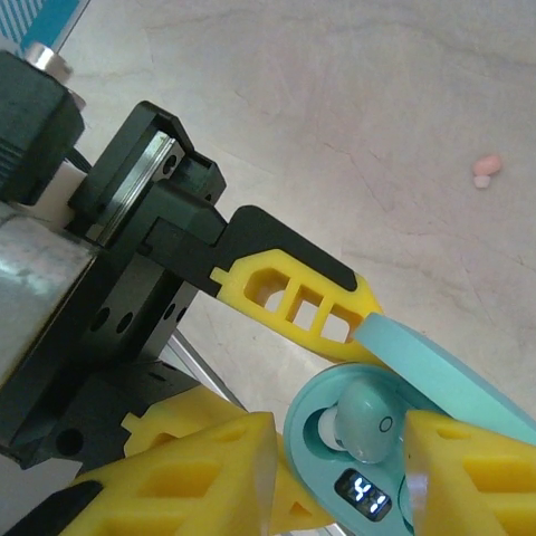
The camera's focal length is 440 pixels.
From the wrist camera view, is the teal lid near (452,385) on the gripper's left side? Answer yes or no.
No
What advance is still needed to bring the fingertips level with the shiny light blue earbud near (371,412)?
Approximately 1.4 centimeters
